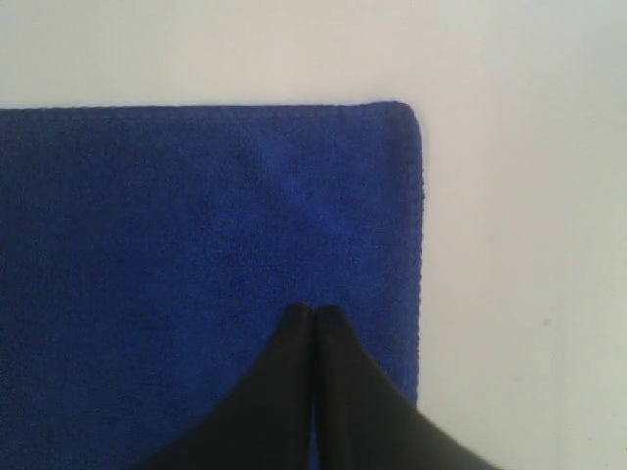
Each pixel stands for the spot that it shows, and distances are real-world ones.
1. Work out how far the spot at (500,402) is from the spot at (372,74). No need to be exact. Tell me briefly.
Roughly 13cm in a straight line.
2. How far from the camera would you say the spot at (500,402) is? No need to be exact. Tell me briefly.
It's about 19cm away.
3. Tell me the distance from the viewpoint to the spot at (320,295). No need to be exact. Tell me briefly.
Roughly 18cm.
